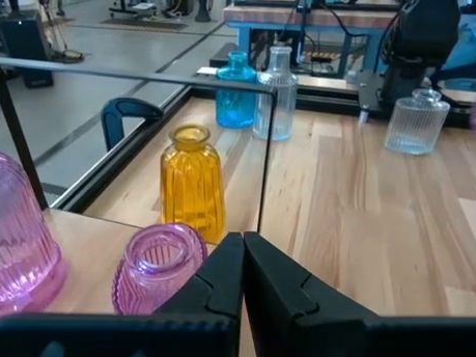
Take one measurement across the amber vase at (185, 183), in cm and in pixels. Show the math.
True size ≈ 5.7 cm
Opposite edges: (161, 183), (222, 183)
Apparent size = 222 - 161 = 61 px
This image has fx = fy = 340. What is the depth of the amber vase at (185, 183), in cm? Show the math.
Depth = focal length * true size / apparent size = 340 * 5.7 / 61 = 31.8 cm
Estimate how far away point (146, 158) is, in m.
0.472
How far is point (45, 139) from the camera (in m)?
2.340
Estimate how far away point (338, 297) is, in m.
0.064
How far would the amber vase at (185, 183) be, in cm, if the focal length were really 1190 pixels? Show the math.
Depth = focal length * true size / apparent size = 1190 * 5.7 / 61 = 111.2 cm
